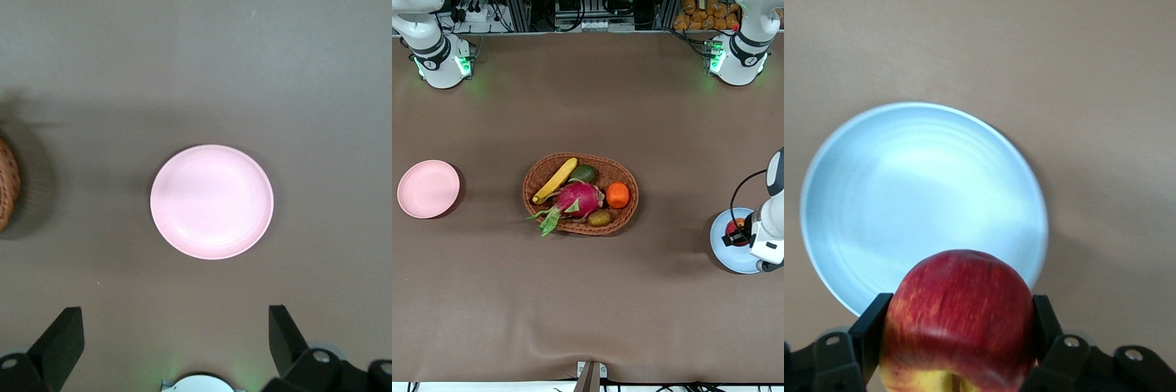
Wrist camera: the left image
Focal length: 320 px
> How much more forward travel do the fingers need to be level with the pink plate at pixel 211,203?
363 mm in the pointing direction.
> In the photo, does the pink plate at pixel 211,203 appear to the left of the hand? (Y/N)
N
